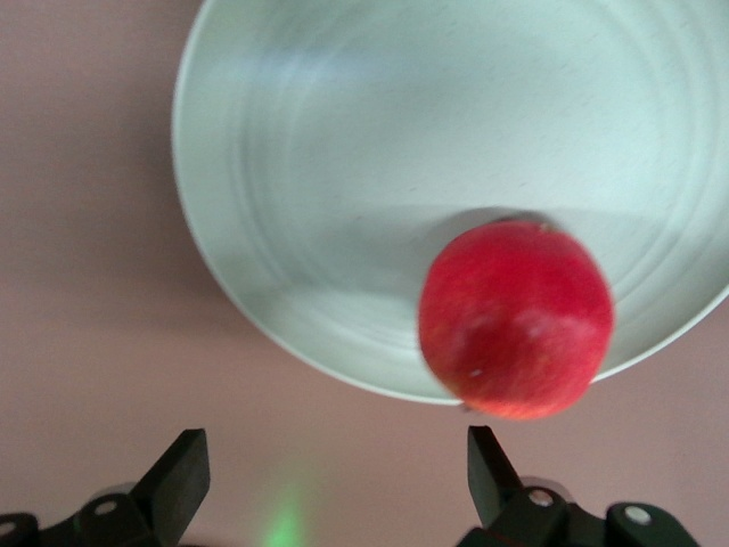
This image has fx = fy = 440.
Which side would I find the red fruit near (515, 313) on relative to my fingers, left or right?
Horizontally, the red fruit near (515, 313) is offset from the gripper to the right.
